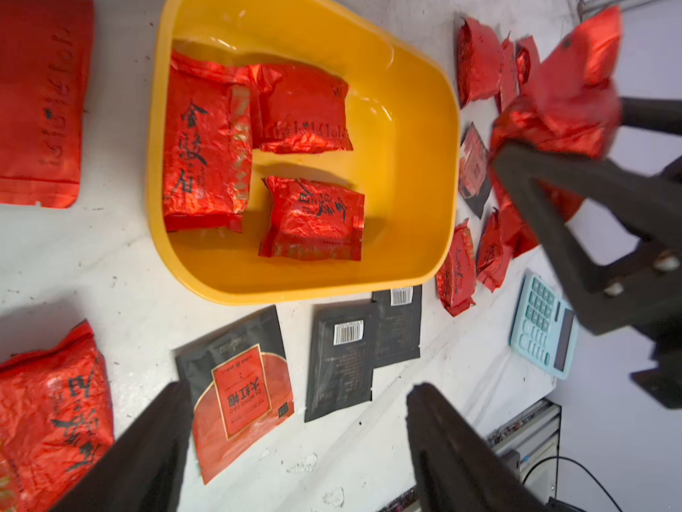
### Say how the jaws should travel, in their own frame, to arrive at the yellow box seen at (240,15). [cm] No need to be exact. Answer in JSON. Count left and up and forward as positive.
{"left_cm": 4, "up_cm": 9, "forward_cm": 17}

